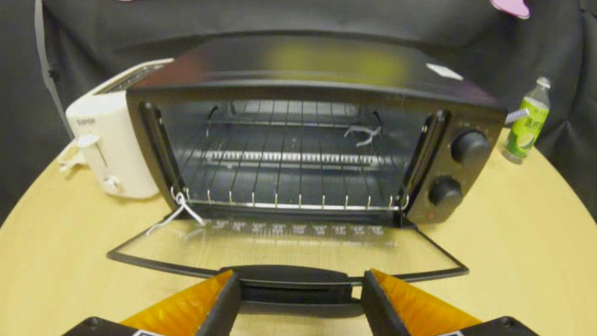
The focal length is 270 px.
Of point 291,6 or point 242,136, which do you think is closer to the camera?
point 242,136

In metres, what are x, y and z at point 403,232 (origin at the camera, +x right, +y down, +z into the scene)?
(0.123, 0.086, 0.289)

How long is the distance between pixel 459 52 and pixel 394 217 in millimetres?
553

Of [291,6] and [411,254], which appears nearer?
[411,254]

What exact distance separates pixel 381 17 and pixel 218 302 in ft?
2.083

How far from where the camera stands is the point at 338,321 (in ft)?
0.662

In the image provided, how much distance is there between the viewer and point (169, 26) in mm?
485

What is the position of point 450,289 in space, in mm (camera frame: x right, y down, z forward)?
(163, 148, 228)

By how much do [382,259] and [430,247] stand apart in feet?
0.214

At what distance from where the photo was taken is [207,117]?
335 mm

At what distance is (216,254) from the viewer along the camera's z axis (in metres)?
0.262

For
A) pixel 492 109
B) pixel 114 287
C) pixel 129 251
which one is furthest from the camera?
pixel 129 251

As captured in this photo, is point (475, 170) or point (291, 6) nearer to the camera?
point (475, 170)

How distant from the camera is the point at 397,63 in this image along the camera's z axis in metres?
0.251

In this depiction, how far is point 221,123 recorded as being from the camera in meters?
0.388

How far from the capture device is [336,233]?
28.8 cm

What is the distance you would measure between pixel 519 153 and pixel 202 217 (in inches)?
22.41

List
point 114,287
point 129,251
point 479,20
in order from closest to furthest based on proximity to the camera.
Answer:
point 114,287 → point 129,251 → point 479,20

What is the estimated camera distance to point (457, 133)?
20.1 cm

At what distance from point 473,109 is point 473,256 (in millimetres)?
206

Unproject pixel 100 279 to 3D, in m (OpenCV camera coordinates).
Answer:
(-0.232, 0.144, 0.223)

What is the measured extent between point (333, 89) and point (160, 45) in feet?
1.786

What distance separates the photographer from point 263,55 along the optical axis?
0.828 ft
